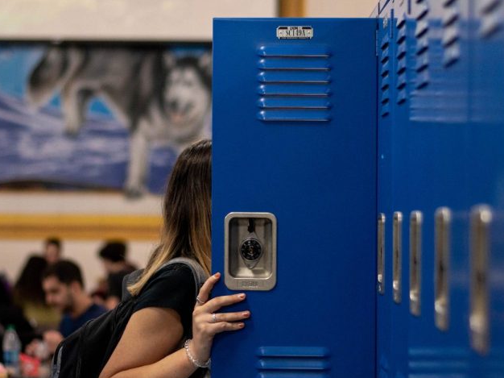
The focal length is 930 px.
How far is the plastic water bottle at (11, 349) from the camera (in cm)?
537.1
